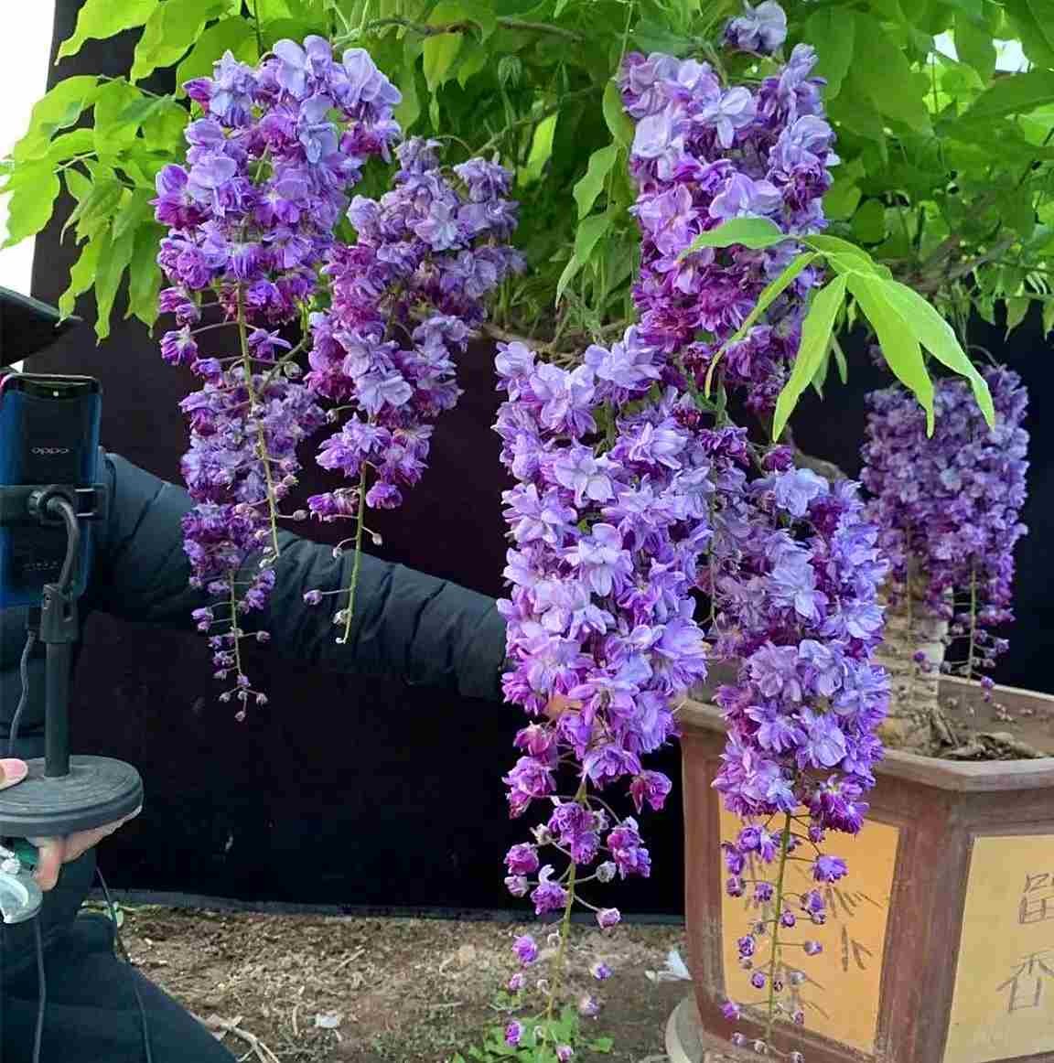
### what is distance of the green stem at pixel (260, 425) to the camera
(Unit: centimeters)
99.7 cm

